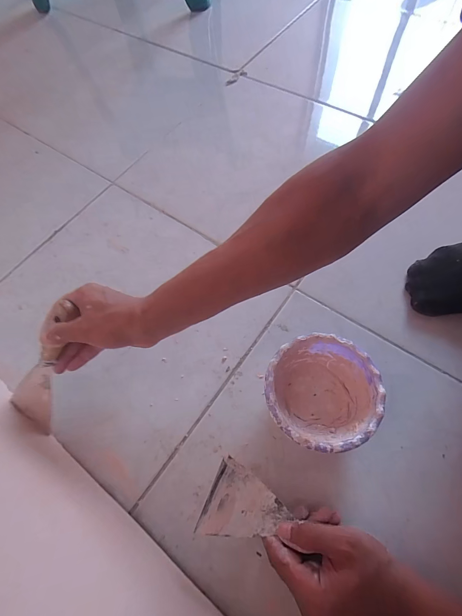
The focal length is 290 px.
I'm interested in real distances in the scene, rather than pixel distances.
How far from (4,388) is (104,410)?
0.476 ft

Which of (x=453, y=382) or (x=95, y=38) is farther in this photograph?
(x=95, y=38)

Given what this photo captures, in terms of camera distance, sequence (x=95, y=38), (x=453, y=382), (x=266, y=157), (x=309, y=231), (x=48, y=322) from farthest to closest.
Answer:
1. (x=95, y=38)
2. (x=266, y=157)
3. (x=453, y=382)
4. (x=48, y=322)
5. (x=309, y=231)

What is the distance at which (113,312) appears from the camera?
0.966 feet

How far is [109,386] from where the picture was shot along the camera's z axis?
393 millimetres

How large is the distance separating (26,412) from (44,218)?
346 mm

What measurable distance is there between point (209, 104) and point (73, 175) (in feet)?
1.06

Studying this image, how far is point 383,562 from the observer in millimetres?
241

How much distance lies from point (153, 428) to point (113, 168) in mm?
491

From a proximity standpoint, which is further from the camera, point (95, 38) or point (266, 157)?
point (95, 38)

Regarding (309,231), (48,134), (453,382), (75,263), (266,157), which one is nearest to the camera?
(309,231)

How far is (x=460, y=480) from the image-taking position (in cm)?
31.3

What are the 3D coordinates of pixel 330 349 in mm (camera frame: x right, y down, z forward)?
(125, 53, 357)

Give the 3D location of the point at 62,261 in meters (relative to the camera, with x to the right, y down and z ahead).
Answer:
(-0.279, -0.076, 0.487)

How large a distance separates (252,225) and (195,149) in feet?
1.28

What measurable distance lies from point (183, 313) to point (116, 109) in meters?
0.61

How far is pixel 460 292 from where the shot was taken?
1.230 ft

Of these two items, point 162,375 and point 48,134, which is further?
point 48,134

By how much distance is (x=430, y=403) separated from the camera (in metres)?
0.35

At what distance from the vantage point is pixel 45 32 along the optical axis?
2.766ft

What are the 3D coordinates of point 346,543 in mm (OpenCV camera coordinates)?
(103, 209, 245)

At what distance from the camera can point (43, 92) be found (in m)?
0.72

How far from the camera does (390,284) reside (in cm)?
42.3
